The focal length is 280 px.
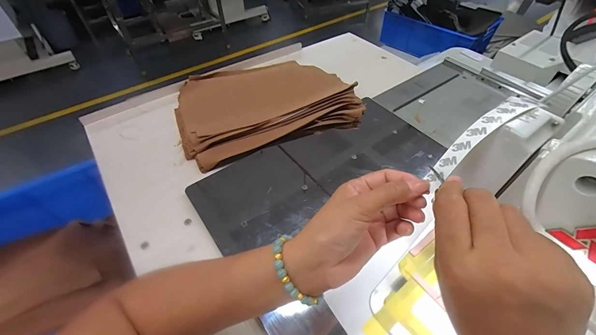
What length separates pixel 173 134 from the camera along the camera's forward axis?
0.575 metres

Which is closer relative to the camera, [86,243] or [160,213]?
[160,213]

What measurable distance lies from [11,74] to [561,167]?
2.966 metres

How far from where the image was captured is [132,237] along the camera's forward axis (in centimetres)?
43.2

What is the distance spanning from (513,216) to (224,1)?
9.154ft

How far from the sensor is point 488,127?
0.218 metres

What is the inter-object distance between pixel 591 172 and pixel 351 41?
79.7 centimetres

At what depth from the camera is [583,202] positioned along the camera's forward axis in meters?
0.194

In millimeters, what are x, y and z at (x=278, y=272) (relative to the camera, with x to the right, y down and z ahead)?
(-16, 87, 228)

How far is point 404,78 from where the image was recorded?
72.8 cm

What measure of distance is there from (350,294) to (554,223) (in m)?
0.233

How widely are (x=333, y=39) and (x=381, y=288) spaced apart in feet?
2.522

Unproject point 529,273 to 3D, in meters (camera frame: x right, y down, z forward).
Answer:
(0.128, 0.058, 0.152)

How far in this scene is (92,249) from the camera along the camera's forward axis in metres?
0.578

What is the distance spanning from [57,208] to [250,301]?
0.613 metres

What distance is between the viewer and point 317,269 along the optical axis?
229 mm

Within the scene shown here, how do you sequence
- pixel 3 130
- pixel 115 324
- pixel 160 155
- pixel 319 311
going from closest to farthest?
pixel 115 324, pixel 319 311, pixel 160 155, pixel 3 130

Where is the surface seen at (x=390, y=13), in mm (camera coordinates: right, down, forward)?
(465, -773, 1379)

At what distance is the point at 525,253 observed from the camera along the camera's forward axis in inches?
6.29

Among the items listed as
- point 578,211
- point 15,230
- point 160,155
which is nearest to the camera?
point 578,211

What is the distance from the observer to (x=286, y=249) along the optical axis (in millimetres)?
239

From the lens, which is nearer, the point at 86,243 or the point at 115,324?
the point at 115,324
